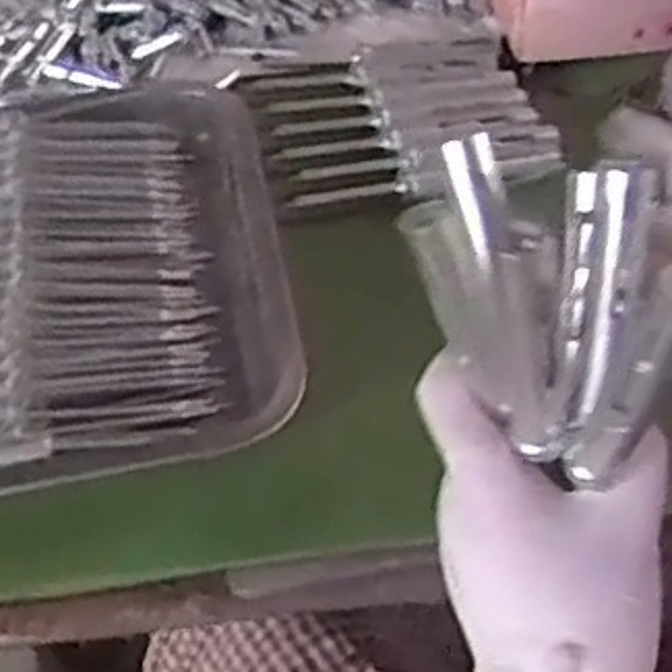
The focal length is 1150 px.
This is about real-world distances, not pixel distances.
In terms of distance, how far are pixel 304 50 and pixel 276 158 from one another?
0.103 meters

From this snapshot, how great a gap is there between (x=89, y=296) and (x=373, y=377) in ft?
0.456

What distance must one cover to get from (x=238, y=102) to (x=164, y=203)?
87 millimetres

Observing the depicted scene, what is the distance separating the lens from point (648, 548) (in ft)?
1.217

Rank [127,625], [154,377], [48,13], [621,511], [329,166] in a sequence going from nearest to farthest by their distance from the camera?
[621,511]
[127,625]
[154,377]
[329,166]
[48,13]

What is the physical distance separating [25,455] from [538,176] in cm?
30.1

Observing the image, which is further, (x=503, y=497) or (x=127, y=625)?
(x=127, y=625)

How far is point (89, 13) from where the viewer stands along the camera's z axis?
0.702m

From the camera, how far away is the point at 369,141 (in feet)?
2.098

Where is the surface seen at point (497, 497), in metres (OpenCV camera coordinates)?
(0.052, 0.052, 0.378)

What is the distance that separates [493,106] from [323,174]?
108 mm

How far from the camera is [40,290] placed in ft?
1.759

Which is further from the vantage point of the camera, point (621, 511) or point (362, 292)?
point (362, 292)

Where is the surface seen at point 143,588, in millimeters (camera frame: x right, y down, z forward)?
(-77, 101, 474)

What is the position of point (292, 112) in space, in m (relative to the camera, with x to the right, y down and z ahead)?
(-0.025, -0.129, 0.658)

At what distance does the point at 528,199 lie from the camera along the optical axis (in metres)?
0.605

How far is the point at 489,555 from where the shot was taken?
15.02 inches

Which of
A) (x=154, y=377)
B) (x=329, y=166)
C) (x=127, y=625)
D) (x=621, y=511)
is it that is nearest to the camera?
(x=621, y=511)

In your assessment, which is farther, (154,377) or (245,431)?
(154,377)

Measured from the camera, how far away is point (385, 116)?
2.134 ft

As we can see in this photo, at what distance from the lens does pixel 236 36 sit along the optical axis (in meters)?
0.713

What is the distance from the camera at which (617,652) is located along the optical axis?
36.3 centimetres

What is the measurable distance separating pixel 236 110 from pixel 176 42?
88 millimetres
